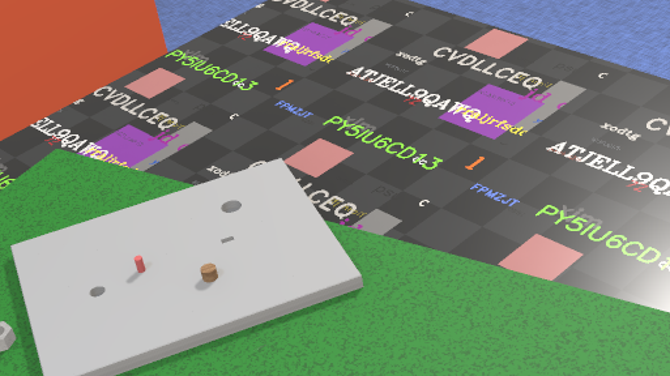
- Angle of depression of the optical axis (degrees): 34 degrees
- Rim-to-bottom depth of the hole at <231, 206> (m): 0.006 metres
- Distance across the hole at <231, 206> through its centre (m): 0.013 metres
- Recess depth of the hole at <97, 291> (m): 0.006 metres
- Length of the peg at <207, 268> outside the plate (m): 0.007 metres
